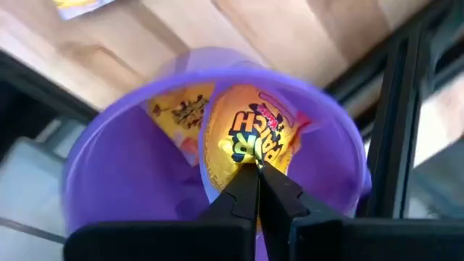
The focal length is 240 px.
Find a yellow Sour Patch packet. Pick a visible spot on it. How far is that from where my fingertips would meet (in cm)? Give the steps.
Where the fingertips would meet: pixel (259, 170), depth ≈ 10.9 cm
Yellow Sour Patch packet: pixel (254, 127), depth ≈ 9.8 cm
Ahead = object depth − fingertip depth = 9.8 − 10.9 = -1.1 cm
Right of the fingertips ≈ -0.3 cm
Down from the fingertips ≈ -2.0 cm
Total distance = √(ahead² + right² + down²) = √((-1.1)² + (-0.3)² + (-2.0)²) = 2.3 cm
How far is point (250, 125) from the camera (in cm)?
9.8
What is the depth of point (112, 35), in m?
0.173
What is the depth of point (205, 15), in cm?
17.4
